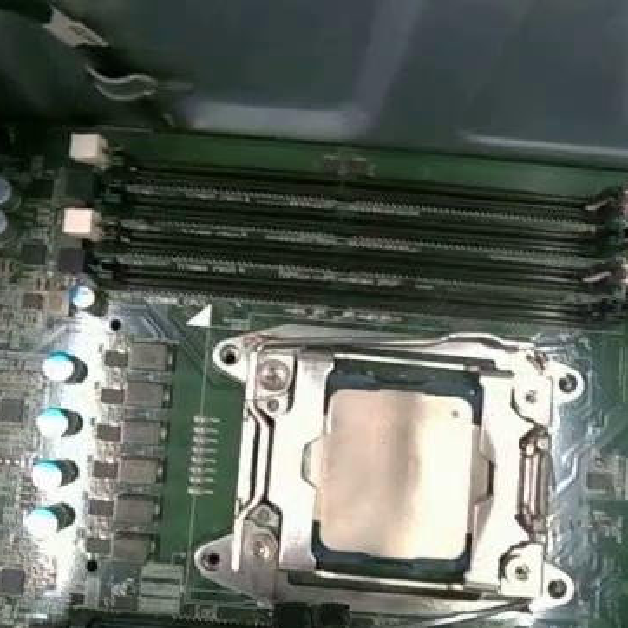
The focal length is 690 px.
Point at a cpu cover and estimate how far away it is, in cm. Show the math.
Location: (278, 448)
Endpoints: (238, 470), (547, 482)
Apparent span = sqrt((547 - 238)**2 + (482 - 470)**2) = 309 px
True span ~ 8.2 cm
Distance from the camera = focal length * true span / apparent span = 690 * 8.2 / 309 = 18.3 cm
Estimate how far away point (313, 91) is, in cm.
17.7
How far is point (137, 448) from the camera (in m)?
0.19
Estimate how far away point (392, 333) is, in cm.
19.0
